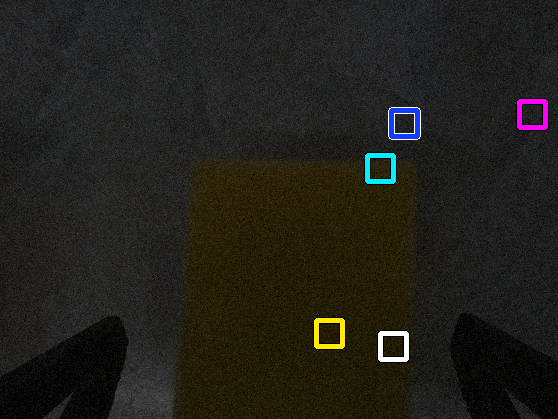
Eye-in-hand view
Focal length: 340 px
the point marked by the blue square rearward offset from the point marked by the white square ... 35 mm.
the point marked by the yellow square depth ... 97 mm.
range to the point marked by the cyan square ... 100 mm.
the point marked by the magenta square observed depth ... 124 mm.
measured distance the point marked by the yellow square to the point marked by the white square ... 18 mm.
